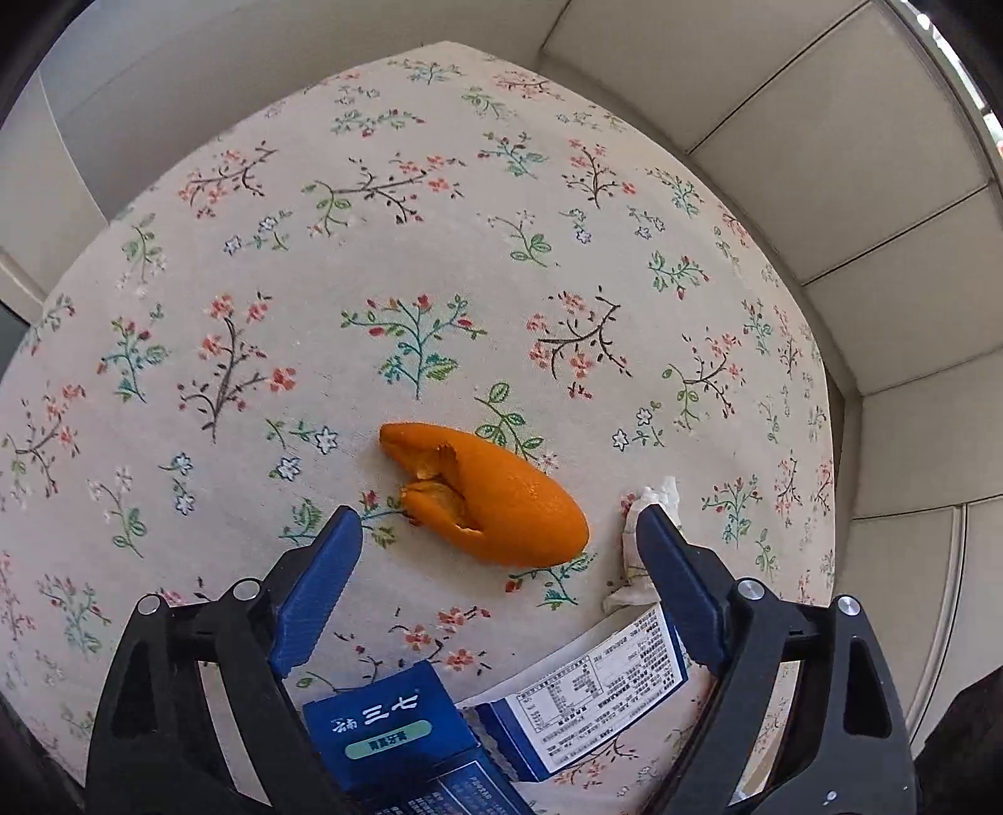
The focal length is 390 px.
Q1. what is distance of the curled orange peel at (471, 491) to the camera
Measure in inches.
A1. 5.2 in

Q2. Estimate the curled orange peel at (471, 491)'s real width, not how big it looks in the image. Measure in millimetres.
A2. 40 mm

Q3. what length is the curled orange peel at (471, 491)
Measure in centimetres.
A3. 8.6 cm

